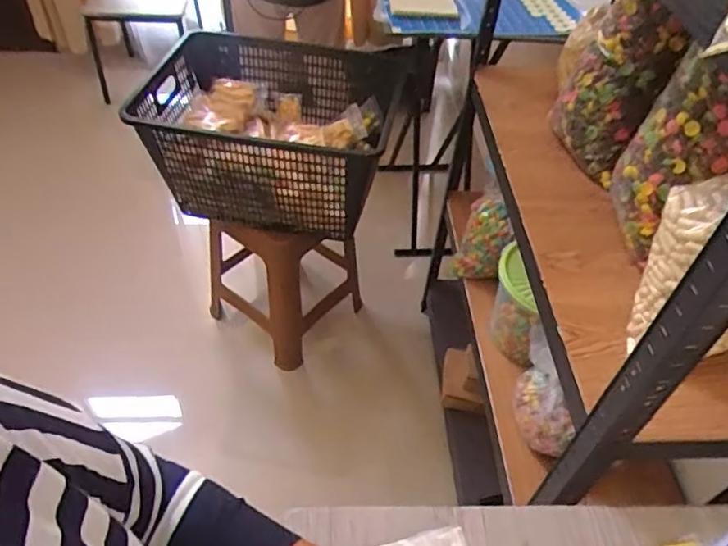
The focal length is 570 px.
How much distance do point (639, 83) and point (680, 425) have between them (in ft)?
1.774

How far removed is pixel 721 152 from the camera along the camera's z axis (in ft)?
2.403

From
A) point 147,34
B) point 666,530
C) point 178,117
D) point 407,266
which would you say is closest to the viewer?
point 666,530

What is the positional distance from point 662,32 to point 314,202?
0.743m

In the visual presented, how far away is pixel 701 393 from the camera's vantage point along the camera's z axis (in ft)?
2.383

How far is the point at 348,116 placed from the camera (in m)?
1.469

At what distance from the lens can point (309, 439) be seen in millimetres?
1934

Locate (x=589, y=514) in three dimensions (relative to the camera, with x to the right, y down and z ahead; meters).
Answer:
(0.285, 0.305, 0.722)

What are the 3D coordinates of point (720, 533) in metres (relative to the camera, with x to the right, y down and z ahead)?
(0.437, 0.319, 0.700)

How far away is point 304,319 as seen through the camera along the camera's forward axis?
5.364 feet

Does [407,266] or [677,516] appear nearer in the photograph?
[677,516]

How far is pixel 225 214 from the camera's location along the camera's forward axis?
4.524ft

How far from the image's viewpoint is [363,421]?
1903 millimetres

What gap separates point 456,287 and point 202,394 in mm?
988

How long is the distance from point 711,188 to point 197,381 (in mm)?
1785

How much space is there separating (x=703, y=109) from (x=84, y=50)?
235.2cm

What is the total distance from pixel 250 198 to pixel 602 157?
74.5 cm

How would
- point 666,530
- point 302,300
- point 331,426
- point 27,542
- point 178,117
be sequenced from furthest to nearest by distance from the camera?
point 331,426
point 302,300
point 178,117
point 666,530
point 27,542

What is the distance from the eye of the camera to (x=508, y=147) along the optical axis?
43.01 inches

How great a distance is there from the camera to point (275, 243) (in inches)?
57.42

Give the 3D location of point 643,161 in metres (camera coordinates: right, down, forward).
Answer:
(0.404, -0.161, 0.823)

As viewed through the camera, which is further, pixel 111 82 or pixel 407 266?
pixel 407 266
